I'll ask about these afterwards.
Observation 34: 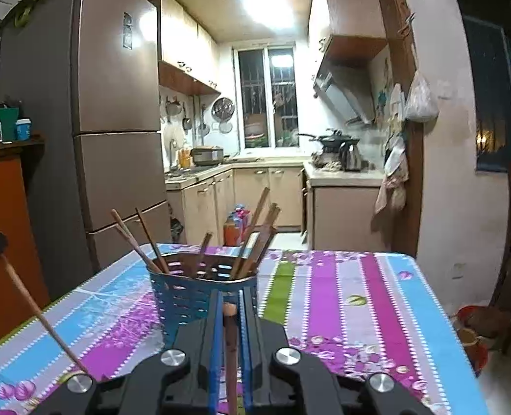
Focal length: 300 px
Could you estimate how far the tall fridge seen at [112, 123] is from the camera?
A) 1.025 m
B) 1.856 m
A) 1.025 m
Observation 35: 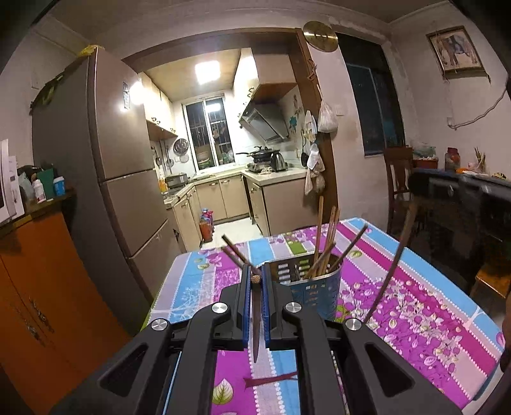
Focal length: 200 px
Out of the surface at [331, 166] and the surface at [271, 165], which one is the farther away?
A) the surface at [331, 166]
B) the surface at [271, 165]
B) the surface at [271, 165]
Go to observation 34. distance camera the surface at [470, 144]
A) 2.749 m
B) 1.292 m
B) 1.292 m
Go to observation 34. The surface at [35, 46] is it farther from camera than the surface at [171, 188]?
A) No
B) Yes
A) No
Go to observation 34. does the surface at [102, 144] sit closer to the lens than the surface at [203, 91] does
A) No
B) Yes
B) Yes
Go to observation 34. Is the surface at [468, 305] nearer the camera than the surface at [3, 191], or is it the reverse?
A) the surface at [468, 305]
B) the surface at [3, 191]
B) the surface at [3, 191]
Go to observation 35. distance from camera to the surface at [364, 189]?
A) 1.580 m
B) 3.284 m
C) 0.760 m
A) 1.580 m
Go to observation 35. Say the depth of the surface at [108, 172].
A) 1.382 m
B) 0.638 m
B) 0.638 m
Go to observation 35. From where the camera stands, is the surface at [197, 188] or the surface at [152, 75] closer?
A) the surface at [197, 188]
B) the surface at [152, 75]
B) the surface at [152, 75]
